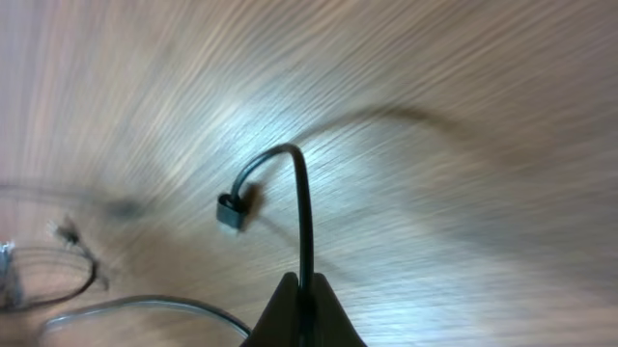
Work out how far the point at (513, 40) is from the camera's viewpoint. Report lengths in millimeters. Digits only.
80
Which one is farther, camera-wise: the point at (598, 127) or the point at (115, 255)?
point at (115, 255)
How do the point at (360, 249) and the point at (89, 38) compare, which is closer to the camera?
point at (360, 249)
